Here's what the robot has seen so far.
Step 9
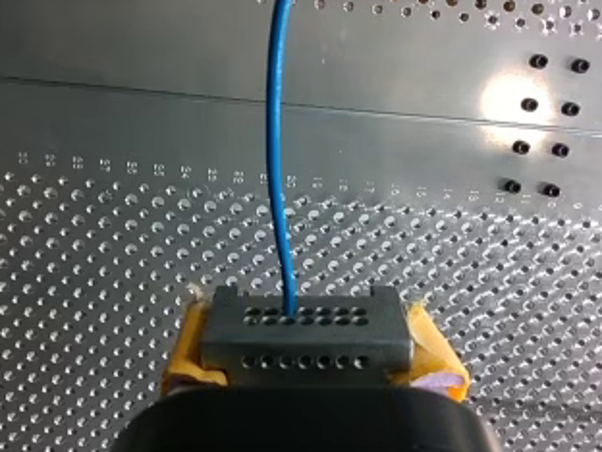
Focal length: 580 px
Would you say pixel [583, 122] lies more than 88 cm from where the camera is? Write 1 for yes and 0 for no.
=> 0
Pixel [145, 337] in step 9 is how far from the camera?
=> 47 cm.
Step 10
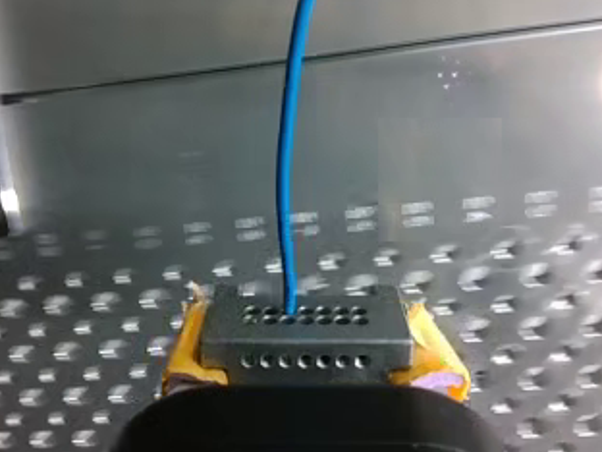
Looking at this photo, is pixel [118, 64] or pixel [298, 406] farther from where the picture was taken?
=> Pixel [118, 64].
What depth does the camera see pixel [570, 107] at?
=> 19 cm.
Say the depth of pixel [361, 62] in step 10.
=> 19 cm.
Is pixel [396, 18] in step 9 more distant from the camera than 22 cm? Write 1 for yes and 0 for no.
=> 1
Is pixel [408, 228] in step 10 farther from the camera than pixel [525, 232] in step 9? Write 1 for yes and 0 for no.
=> 0
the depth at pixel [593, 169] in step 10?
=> 19 cm.
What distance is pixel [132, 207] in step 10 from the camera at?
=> 21 cm.
